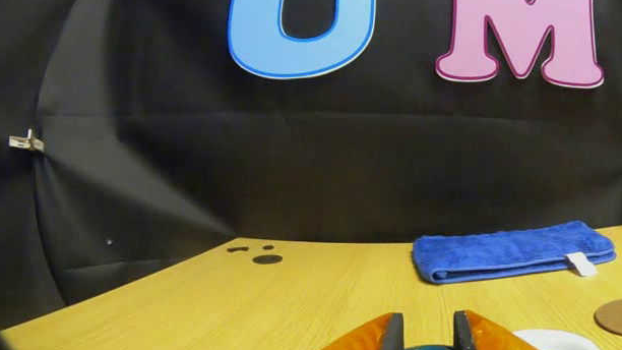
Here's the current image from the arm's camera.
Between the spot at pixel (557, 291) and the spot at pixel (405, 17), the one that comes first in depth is the spot at pixel (557, 291).
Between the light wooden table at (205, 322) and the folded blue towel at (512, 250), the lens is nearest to the light wooden table.
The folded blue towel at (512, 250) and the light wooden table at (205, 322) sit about 470 millimeters from each other.
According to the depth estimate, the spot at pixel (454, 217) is 603 millimeters from the camera.
